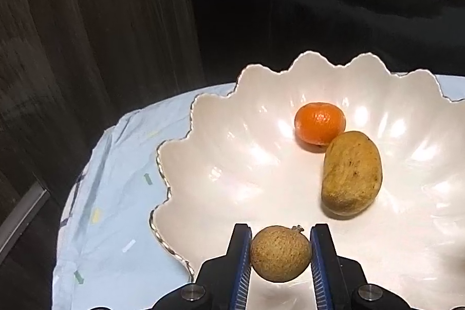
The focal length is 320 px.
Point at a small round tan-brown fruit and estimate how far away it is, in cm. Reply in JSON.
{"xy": [280, 254], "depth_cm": 10.5}
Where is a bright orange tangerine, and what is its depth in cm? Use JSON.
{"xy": [319, 124], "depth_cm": 27.4}
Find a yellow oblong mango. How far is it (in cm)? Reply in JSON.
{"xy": [352, 174], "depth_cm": 23.7}
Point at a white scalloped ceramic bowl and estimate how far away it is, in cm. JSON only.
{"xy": [233, 174], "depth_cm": 26.4}
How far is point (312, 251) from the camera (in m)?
0.11
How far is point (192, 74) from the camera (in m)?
0.65
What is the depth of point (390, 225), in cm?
23.9
